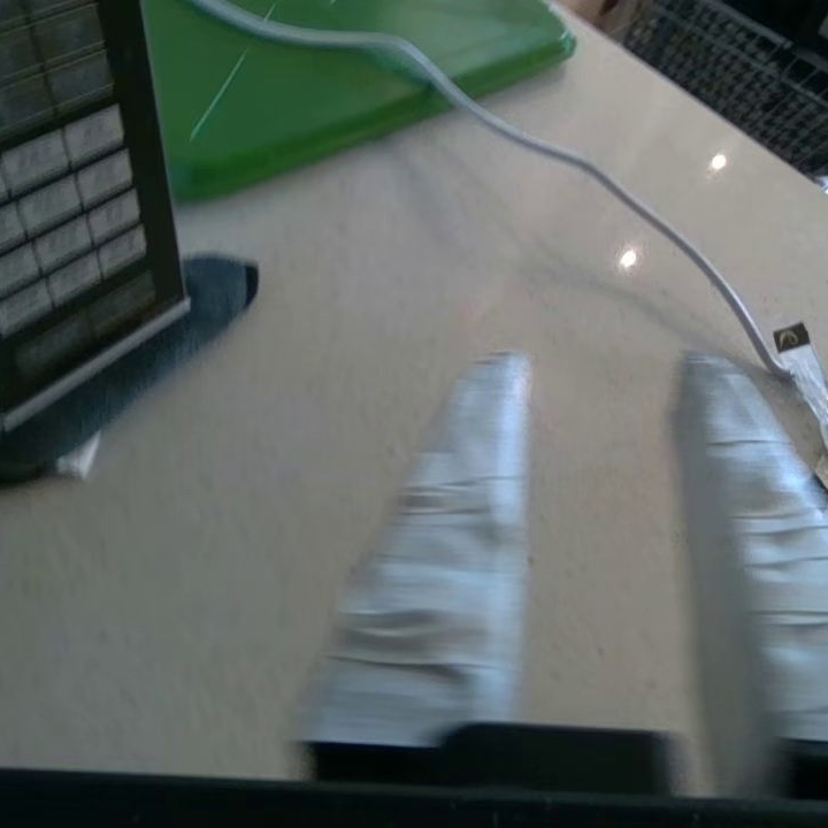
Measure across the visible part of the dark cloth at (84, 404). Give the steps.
Actual span ≈ 16.1 cm
Endpoints: (0, 483), (240, 262)
Span in the image = √((240 − 0)² + (483 − 262)²) = 326 px
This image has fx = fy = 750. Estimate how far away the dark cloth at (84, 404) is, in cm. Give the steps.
Depth = focal length × actual span / span in the image = 750 × 16.1 / 326 = 37.0 cm
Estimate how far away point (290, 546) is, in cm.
36.0
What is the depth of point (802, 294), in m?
0.556
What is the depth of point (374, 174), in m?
0.500
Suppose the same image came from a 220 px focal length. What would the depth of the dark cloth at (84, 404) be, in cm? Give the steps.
Depth = focal length × actual span / span in the image = 220 × 16.1 / 326 = 10.9 cm
